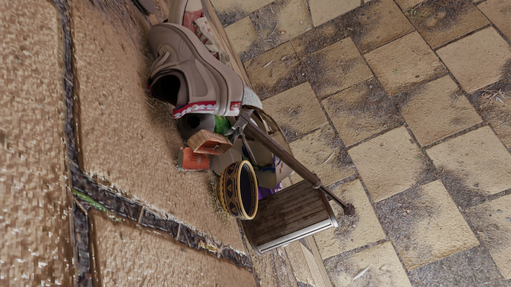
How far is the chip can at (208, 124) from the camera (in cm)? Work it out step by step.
Edges: (177, 128), (229, 121)
Physical size across the line of sight ≈ 10.8 cm
Size in the image = sqrt((229 - 177)^2 + (128 - 121)^2) = 52 px
Focal length ≈ 370 px
Depth = focal length * physical size / size in the image = 370 * 10.8 / 52 = 76.8 cm
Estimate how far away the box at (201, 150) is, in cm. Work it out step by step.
Edges: (182, 170), (219, 134)
Physical size across the line of sight ≈ 8.9 cm
Size in the image = sqrt((219 - 182)^2 + (170 - 134)^2) = 52 px
Depth = focal length * physical size / size in the image = 370 * 8.9 / 52 = 63.3 cm
